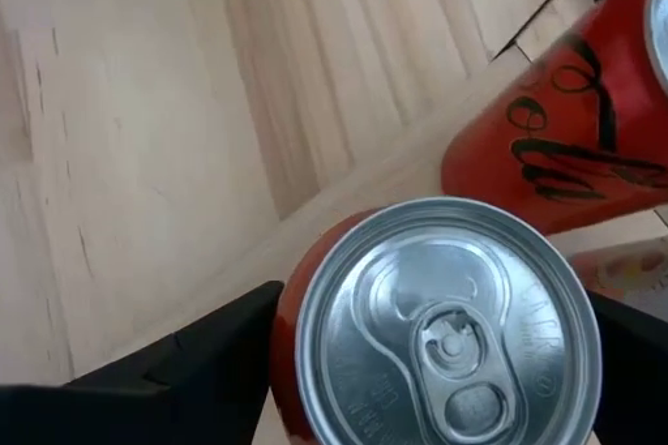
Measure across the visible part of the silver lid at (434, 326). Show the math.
Real span: about 5.5 cm
Edge pixels: (298, 326), (595, 326)
Span in pixels = 595 - 298 = 297 px
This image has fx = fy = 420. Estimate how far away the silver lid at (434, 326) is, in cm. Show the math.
Depth = focal length * real span / span in pixels = 420 * 5.5 / 297 = 7.8 cm
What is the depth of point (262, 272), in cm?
18.4
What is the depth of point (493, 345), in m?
0.076
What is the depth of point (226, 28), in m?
0.251
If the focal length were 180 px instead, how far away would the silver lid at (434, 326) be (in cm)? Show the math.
Depth = focal length * real span / span in pixels = 180 * 5.5 / 297 = 3.3 cm
